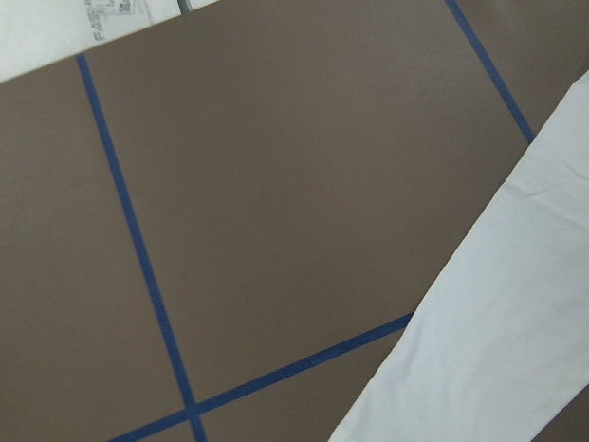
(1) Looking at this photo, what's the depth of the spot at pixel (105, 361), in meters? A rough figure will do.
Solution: 0.39 m.
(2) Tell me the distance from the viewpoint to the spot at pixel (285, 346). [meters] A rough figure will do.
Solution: Approximately 0.39 m.
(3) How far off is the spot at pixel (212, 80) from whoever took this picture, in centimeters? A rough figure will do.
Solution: Roughly 45 cm from the viewpoint.
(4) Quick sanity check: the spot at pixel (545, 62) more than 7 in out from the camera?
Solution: yes
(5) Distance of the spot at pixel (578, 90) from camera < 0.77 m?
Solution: yes
